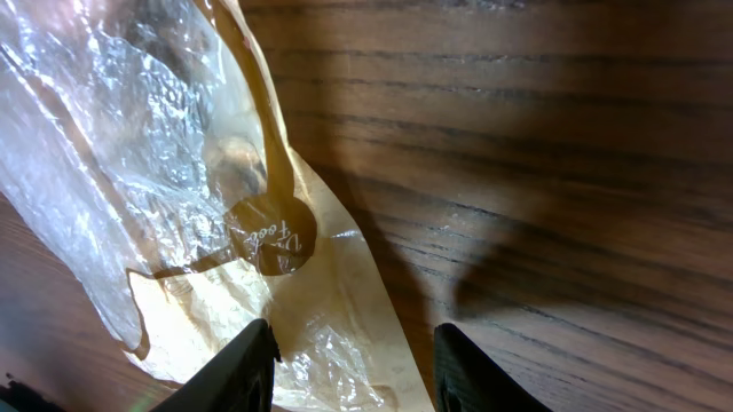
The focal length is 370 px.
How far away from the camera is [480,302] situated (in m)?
0.097

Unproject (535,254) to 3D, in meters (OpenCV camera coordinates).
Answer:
(0.039, 0.011, 0.084)

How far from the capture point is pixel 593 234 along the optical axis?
3.00 inches

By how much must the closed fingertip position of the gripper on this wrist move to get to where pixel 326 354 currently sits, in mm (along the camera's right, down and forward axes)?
(-12, 16, 31)

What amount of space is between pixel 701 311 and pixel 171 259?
6.27 inches

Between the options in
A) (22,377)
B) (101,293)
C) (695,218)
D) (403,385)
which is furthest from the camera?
(22,377)

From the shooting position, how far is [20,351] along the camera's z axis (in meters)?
0.331

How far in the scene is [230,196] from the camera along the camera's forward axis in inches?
4.56

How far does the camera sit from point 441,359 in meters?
0.087

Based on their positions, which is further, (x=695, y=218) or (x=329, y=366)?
(x=329, y=366)

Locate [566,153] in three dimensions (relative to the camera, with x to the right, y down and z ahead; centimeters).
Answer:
(3.9, -1.0, 7.1)

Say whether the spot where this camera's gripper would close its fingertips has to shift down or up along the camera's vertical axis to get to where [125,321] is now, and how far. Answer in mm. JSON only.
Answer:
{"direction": "down", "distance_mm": 26}

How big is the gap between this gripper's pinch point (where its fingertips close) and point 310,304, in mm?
29

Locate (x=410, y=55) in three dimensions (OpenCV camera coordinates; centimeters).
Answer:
(0.9, -3.0, 7.4)

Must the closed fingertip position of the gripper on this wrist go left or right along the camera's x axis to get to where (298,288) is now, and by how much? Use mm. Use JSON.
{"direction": "left", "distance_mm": 20}

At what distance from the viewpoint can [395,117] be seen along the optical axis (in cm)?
8.1

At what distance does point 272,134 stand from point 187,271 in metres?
0.076

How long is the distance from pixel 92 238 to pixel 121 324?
61 millimetres

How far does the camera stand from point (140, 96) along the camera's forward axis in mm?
111

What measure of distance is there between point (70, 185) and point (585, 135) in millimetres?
183

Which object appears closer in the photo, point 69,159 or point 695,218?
point 695,218

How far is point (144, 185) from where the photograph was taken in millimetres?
130

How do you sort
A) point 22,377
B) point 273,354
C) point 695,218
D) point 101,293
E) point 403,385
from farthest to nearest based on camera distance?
point 22,377
point 101,293
point 403,385
point 273,354
point 695,218

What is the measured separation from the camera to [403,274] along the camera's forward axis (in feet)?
0.336

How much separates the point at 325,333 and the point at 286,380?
0.030 metres

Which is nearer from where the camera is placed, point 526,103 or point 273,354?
point 526,103

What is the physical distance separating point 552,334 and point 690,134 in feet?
0.178
